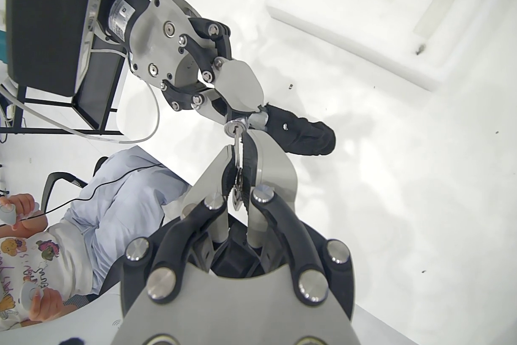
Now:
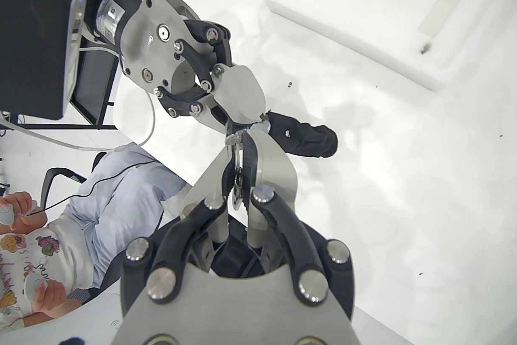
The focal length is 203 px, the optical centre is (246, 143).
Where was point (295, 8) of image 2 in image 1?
[294, 13]
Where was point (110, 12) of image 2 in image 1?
[121, 11]
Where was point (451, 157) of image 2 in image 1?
[449, 156]
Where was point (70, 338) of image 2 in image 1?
[70, 338]
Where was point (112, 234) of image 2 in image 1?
[112, 238]
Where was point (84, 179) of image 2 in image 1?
[85, 184]
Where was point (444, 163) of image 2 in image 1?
[442, 161]
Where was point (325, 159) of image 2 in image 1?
[323, 157]
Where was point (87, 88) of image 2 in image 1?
[91, 94]
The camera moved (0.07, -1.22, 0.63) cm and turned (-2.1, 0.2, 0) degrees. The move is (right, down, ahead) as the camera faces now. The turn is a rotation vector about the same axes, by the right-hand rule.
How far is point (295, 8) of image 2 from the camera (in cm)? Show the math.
Match in image 1: (294, 13)
Lens distortion: small
Corrected for the turn = (294, 13) rotated by (2.1, -0.2, 0) degrees = (294, 2)
Disparity in y = 2 − 8 = -6 px, too small to triangulate
Depth ≈ 30.4 cm
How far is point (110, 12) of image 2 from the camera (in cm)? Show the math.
Match in image 1: (121, 11)
Lens distortion: too large to triangulate
Depth ≈ 14.4 cm
